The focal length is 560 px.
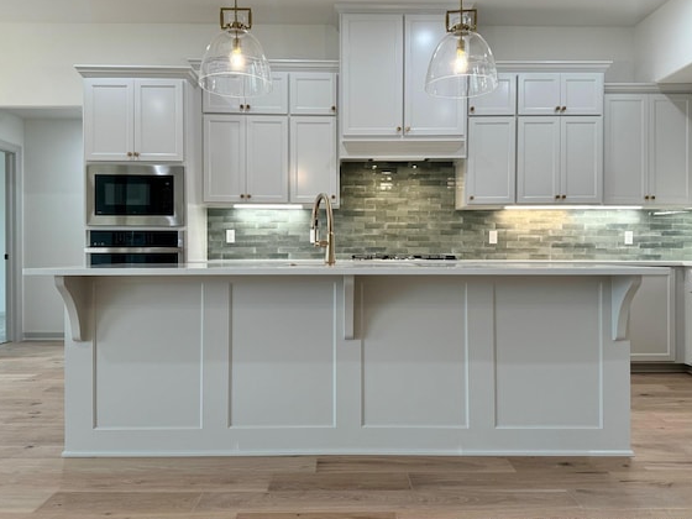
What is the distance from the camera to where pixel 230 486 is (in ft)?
7.66

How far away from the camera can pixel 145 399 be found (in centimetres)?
264

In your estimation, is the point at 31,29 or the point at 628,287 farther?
the point at 31,29

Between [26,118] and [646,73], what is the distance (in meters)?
6.27

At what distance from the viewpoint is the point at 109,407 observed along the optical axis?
104 inches

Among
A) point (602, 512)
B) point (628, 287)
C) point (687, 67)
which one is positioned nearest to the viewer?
point (602, 512)

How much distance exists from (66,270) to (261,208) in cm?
265

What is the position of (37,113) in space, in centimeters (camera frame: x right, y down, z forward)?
(-318, -151, 577)

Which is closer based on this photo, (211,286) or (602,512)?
(602,512)

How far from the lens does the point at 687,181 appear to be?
4.73m

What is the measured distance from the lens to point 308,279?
2.64 meters

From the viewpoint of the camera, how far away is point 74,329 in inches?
102

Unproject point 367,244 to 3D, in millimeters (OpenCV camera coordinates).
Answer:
(197, -141, 5076)

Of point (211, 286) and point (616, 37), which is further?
point (616, 37)

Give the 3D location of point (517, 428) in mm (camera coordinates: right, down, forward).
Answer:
(810, 797, 2652)

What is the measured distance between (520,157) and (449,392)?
2.68 metres

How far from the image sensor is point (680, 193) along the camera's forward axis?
15.5ft

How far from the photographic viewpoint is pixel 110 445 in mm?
2652

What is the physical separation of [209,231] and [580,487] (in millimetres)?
3671

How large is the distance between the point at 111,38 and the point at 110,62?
0.21m

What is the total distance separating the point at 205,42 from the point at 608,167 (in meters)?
3.65

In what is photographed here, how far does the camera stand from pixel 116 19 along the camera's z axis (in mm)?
4813

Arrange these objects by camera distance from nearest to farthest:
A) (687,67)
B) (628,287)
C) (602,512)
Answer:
1. (602,512)
2. (628,287)
3. (687,67)
